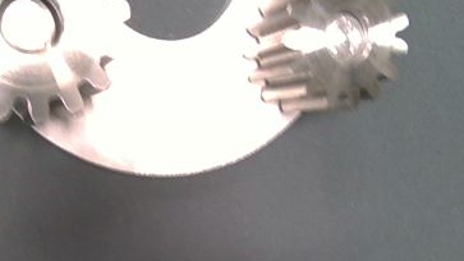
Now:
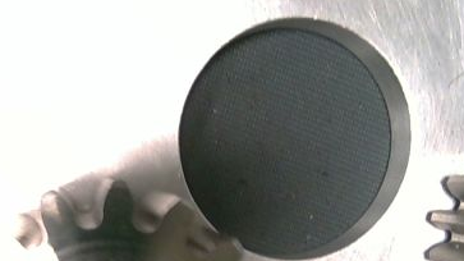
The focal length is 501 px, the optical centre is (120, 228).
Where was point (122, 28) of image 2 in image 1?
out of view
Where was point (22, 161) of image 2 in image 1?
out of view
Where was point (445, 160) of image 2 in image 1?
out of view
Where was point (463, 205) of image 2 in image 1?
[268, 20]
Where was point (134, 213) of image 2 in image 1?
moved
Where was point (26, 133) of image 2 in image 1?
out of view
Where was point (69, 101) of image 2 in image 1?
out of view
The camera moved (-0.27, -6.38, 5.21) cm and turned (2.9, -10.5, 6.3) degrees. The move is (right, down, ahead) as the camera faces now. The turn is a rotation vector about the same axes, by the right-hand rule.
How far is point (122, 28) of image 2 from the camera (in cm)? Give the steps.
Same point in image 1: out of view, so can't triangulate
Depth ≈ 10.4 cm
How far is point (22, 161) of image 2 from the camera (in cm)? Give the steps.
Same point in image 1: out of view, so can't triangulate
Depth ≈ 10.7 cm
